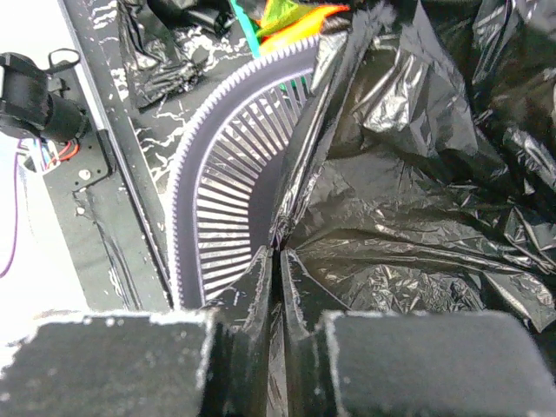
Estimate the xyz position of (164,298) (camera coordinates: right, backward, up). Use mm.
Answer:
(-164, -475, -121)

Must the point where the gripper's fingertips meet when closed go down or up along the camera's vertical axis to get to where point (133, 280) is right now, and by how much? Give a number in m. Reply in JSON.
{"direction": "down", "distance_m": 0.078}

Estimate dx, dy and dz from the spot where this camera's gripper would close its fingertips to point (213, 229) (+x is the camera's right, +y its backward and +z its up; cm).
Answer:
(-3.4, -2.7, 1.0)

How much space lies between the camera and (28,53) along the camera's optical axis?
0.537 meters

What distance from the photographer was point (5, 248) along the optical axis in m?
0.522

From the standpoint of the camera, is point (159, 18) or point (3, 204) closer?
point (159, 18)

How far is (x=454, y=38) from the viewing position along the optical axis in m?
0.153

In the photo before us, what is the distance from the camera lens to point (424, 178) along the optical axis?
6.59 inches

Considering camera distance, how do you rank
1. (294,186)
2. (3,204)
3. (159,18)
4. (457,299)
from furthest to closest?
(3,204) → (159,18) → (457,299) → (294,186)

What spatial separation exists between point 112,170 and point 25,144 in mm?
164

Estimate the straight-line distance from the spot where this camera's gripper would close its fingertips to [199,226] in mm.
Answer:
47

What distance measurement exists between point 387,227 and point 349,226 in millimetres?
19

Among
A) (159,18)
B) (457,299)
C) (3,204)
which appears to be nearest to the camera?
(457,299)

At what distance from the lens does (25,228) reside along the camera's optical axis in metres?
0.519

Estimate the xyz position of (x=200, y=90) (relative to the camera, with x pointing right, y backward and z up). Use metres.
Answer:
(-0.116, -0.486, 0.174)

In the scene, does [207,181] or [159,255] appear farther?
[159,255]

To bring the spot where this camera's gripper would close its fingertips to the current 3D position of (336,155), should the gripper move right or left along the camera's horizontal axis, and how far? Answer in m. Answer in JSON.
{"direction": "right", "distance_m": 0.027}

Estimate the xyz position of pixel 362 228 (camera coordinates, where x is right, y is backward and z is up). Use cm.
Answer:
(4.0, -16.8, -0.8)

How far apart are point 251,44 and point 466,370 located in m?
0.441

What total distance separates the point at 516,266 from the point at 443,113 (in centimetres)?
8.0

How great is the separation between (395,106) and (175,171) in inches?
4.03

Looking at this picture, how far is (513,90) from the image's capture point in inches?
6.63

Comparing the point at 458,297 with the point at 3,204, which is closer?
the point at 458,297

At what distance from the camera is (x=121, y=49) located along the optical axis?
0.501 metres

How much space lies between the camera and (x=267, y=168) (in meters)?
0.187

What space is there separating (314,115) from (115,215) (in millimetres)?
442

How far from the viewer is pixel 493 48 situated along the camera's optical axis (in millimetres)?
148
